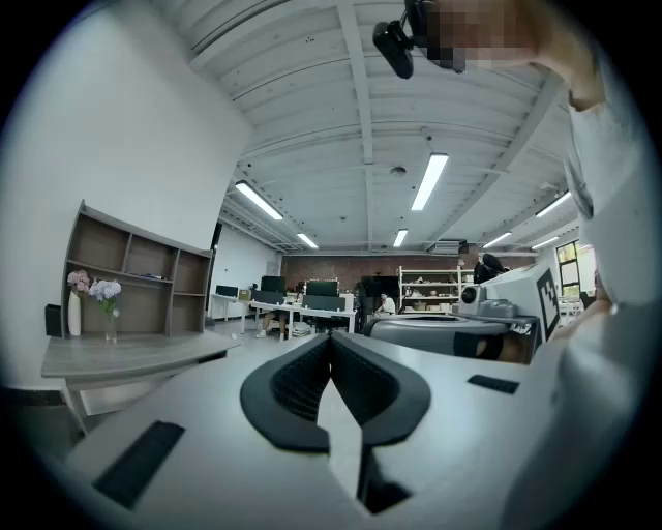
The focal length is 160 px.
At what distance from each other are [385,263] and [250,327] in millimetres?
4543

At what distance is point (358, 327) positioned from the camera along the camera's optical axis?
3.815 meters

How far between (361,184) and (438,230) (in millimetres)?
3013

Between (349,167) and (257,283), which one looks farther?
(257,283)

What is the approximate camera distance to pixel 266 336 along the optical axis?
3092 millimetres

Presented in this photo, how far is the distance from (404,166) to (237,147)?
7.449 feet

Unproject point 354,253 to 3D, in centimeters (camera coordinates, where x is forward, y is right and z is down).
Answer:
(526.1, 83.3, -34.1)

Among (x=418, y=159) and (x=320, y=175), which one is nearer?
(x=418, y=159)

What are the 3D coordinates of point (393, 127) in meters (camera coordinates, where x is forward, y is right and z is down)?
(1.447, 0.766, -1.629)

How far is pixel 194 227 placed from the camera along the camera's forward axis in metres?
0.989

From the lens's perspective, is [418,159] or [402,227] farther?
[402,227]

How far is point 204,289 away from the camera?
3.205ft

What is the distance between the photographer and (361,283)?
5116 millimetres

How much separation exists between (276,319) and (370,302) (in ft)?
9.869

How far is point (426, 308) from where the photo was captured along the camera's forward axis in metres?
4.455

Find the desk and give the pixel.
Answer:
[129, 355]

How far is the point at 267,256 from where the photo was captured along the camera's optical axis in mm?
5852

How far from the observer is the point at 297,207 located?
3495 millimetres
